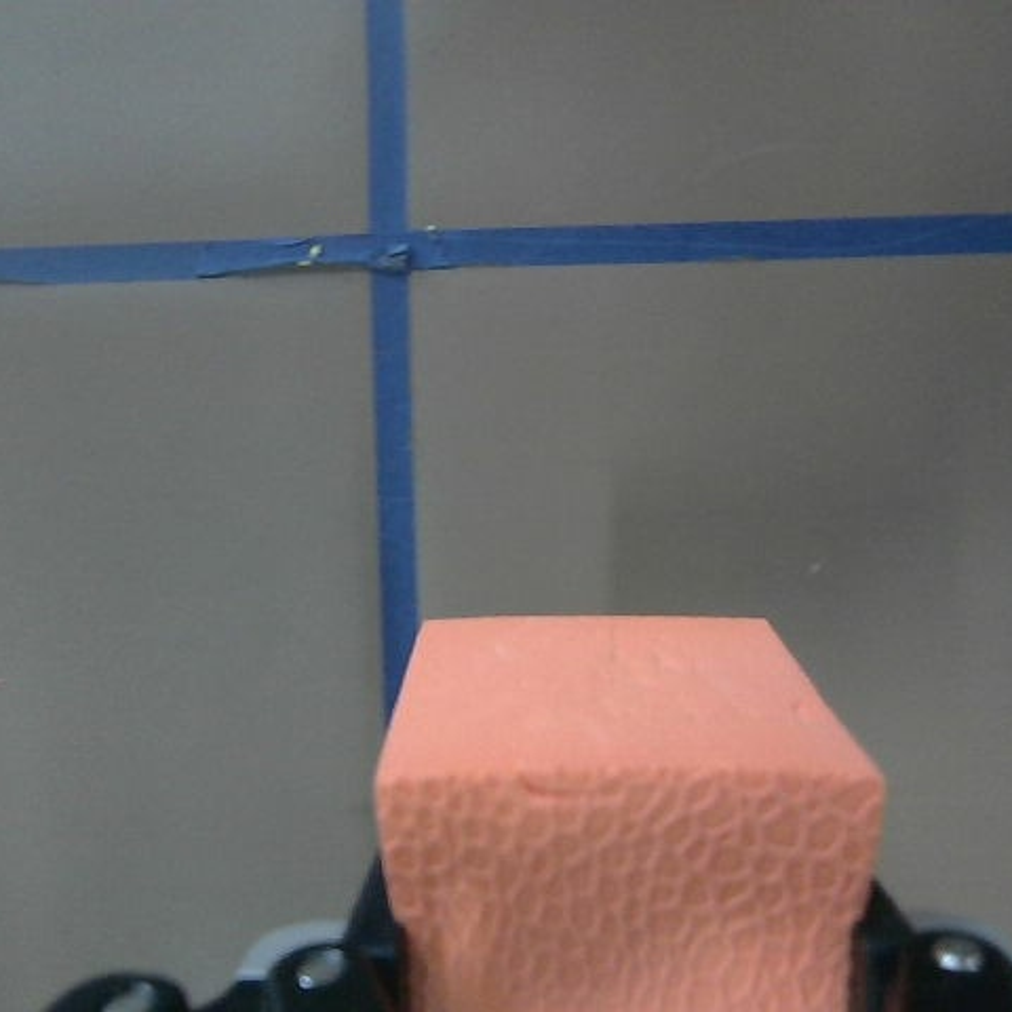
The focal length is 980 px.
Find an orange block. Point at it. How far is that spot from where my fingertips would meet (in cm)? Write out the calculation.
Where the fingertips would meet: pixel (605, 862), depth ≈ 16.0 cm
Orange block: pixel (629, 806), depth ≈ 11.4 cm
Ahead = object depth - fingertip depth = 11.4 - 16.0 = -4.6 cm
Right of the fingertips ≈ -0.1 cm
Down from the fingertips ≈ -2.3 cm
Distance = √(ahead² + right² + down²) = √((-4.6)² + (-0.1)² + (-2.3)²) = 5.1 cm
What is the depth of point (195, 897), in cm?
26.4
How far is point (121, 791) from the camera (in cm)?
26.4
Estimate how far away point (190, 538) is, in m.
0.259
